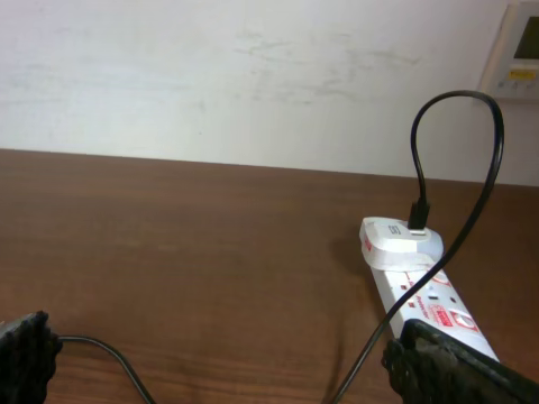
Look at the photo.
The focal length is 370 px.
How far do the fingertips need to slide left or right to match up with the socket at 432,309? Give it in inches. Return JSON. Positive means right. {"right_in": 6.8}
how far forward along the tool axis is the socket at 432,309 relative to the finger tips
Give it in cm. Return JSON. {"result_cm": 17.2}
